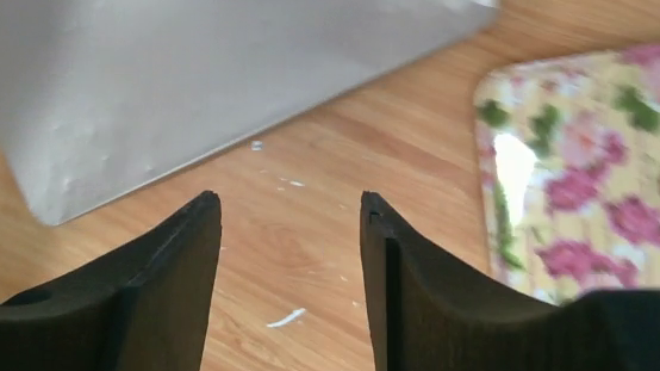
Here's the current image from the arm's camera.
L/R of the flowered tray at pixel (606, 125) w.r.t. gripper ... right
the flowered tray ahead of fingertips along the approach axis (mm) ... 146
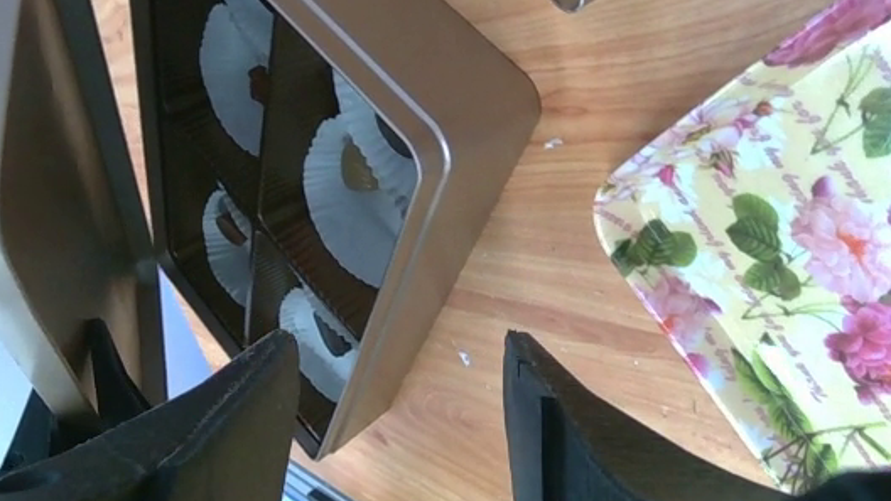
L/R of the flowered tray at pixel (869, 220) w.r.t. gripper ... right
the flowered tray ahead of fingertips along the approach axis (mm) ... 54
